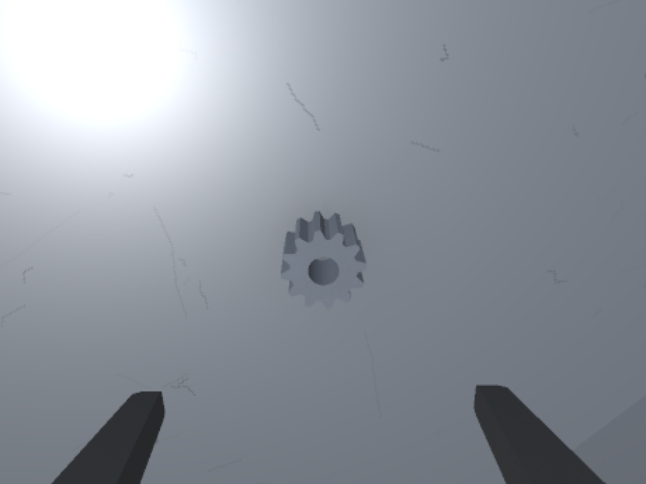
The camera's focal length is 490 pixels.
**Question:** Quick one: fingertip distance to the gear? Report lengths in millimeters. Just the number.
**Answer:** 75

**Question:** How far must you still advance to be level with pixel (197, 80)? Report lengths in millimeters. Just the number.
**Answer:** 86

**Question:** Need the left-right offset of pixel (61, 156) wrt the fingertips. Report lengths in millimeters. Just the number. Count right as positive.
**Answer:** -94

